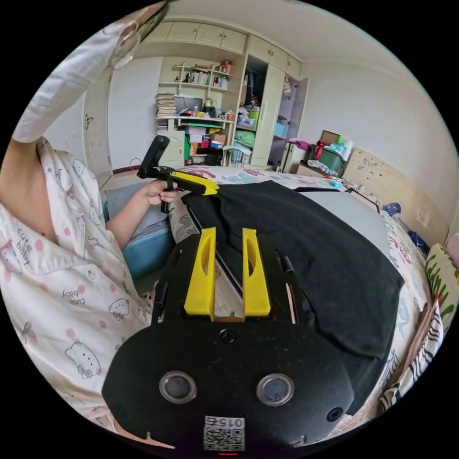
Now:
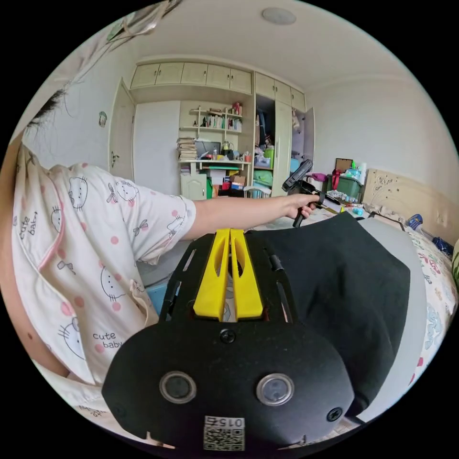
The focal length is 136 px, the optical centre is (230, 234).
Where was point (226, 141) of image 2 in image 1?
[209, 98]
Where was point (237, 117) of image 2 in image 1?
[224, 75]
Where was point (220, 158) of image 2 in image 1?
[200, 115]
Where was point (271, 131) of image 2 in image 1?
[259, 93]
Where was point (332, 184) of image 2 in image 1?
[314, 154]
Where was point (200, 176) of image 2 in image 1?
[178, 133]
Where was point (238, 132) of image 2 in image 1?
[223, 90]
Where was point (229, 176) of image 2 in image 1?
[209, 134]
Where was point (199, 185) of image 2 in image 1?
[176, 142]
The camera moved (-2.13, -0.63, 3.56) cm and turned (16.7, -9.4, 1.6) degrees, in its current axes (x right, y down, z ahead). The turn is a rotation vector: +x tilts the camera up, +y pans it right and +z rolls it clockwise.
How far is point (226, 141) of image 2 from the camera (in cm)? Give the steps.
In image 1: (209, 98)
Lens distortion: too large to triangulate
Estimated depth ≈ 206.8 cm
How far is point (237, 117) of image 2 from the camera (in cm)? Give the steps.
In image 1: (224, 75)
Lens distortion: too large to triangulate
Estimated depth ≈ 197.9 cm
